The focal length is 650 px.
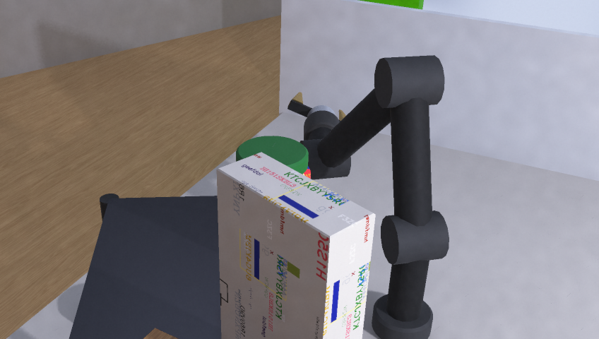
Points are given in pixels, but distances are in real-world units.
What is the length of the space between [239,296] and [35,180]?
100.04 inches

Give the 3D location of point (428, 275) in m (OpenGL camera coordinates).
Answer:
(0.217, -0.179, -1.092)

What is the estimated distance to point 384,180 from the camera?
1.374 meters

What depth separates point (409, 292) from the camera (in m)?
0.913

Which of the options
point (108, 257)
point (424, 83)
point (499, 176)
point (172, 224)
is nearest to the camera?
point (108, 257)

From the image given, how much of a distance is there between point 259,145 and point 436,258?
0.430 meters

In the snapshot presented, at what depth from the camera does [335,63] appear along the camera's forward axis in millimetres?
1547

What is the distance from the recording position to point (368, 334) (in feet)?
3.159

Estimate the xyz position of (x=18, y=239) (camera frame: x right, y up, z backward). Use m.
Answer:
(-1.016, -0.252, -2.349)

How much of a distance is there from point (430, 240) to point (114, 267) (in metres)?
0.453

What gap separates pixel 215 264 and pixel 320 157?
498 millimetres

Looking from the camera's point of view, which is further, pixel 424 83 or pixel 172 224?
pixel 424 83

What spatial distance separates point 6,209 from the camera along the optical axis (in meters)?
2.518

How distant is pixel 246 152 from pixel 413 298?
0.472 m

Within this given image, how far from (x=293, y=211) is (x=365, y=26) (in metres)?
1.192

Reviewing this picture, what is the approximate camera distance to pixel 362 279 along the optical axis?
1.194 ft

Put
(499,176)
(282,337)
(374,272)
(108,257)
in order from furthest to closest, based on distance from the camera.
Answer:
(499,176) > (374,272) > (108,257) > (282,337)

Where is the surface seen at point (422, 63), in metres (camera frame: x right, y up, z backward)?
(0.161, 0.138, -0.847)

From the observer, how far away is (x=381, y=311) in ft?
3.140

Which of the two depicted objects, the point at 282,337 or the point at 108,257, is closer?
the point at 282,337

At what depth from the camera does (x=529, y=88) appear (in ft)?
4.537

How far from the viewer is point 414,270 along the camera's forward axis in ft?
2.936

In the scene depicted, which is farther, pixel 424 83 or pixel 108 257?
pixel 424 83
